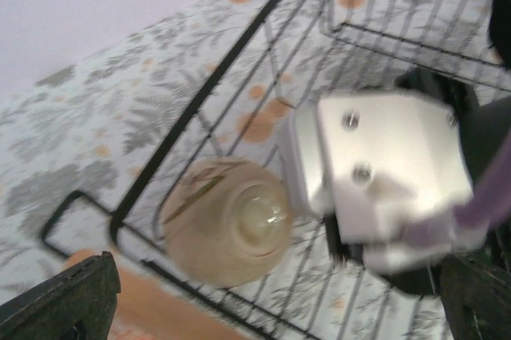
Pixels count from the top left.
In this wrist-camera shot, is the dish rack at (x=387, y=12) to the right or the left of the beige bowl at (x=225, y=218)? right
Measured from the camera, is the dish rack at (x=387, y=12) farther or closer than the beige bowl at (x=225, y=218)? farther
Toward the beige bowl at (x=225, y=218), does the dish rack at (x=387, y=12) need to move up or down in the image? down
In the robot's view, is the beige bowl at (x=225, y=218) wider than 20 cm? no
